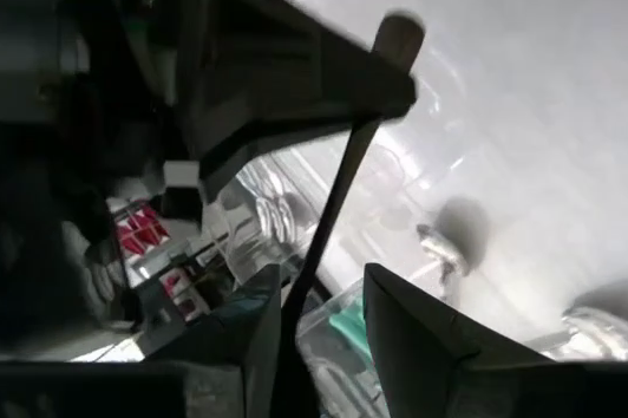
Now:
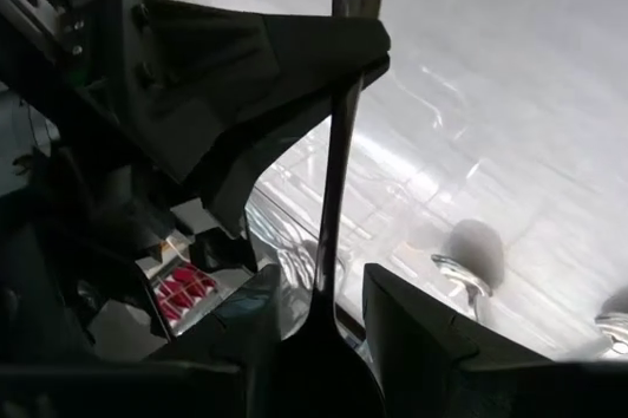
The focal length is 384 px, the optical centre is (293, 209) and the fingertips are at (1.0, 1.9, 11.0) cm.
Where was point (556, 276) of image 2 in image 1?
[538, 264]
